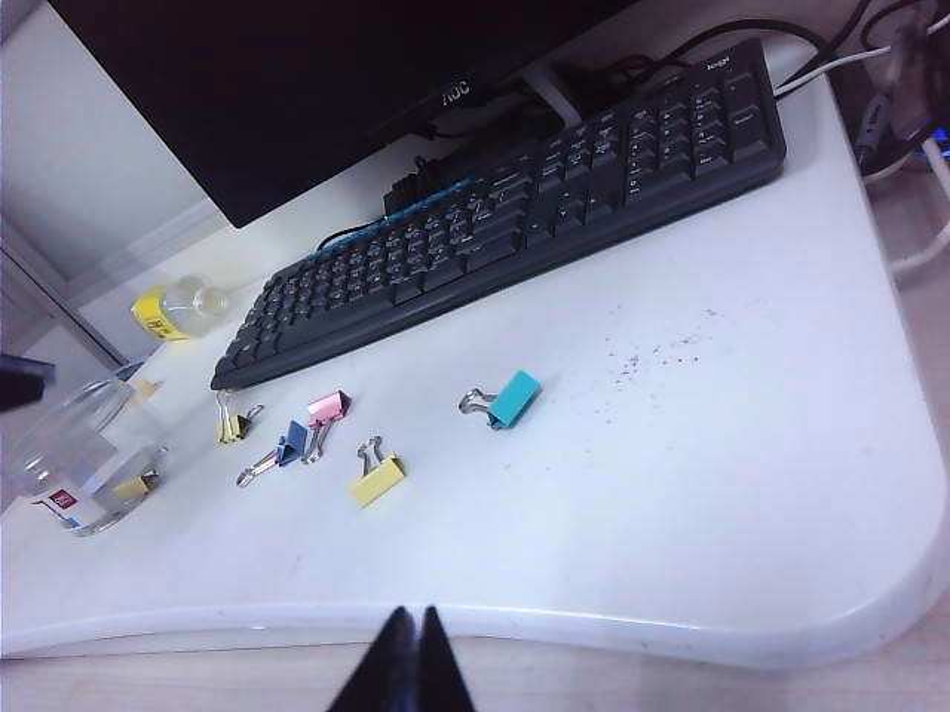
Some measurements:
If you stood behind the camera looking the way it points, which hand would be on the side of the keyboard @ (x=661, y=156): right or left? Right
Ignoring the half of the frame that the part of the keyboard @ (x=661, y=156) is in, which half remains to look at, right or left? Left
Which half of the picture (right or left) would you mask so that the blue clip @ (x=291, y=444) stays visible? Right
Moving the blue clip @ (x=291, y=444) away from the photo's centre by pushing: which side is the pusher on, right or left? Right
